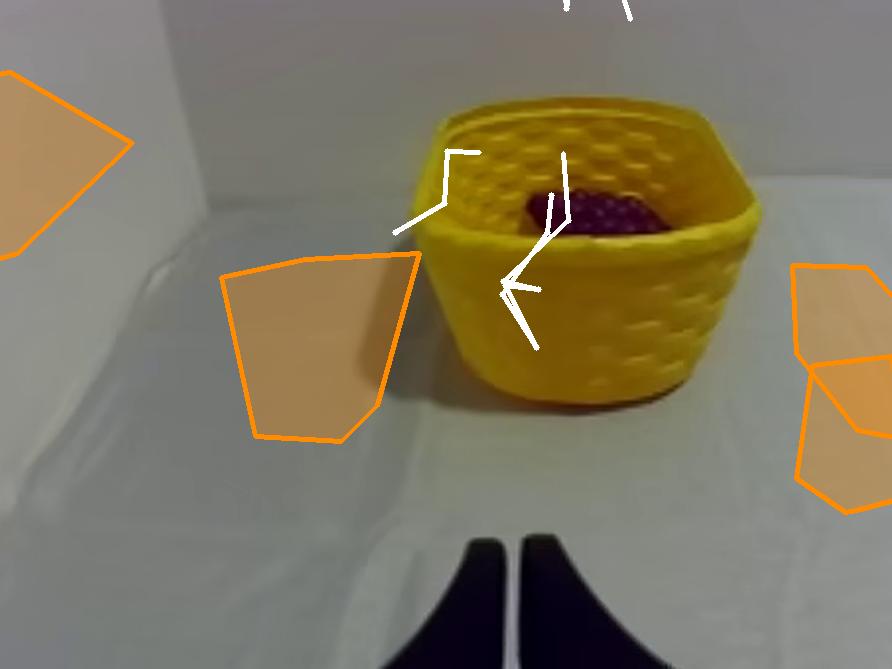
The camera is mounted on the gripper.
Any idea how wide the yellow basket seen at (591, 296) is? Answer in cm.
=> 17.4 cm.
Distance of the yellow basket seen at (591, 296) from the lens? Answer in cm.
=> 37.3 cm.
